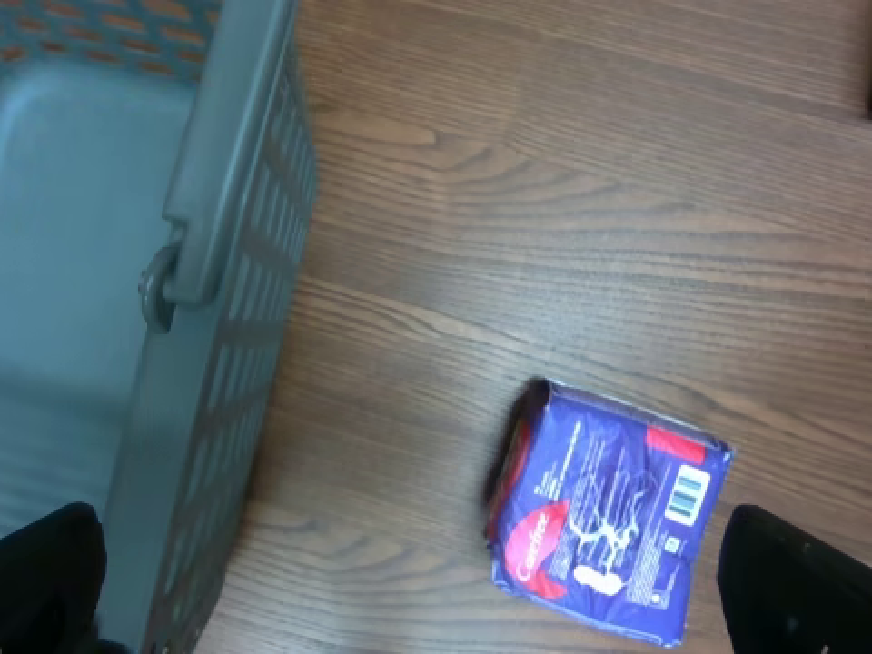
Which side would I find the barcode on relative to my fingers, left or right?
right
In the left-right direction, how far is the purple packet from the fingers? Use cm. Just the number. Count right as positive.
12.6
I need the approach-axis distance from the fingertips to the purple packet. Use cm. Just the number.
20.4
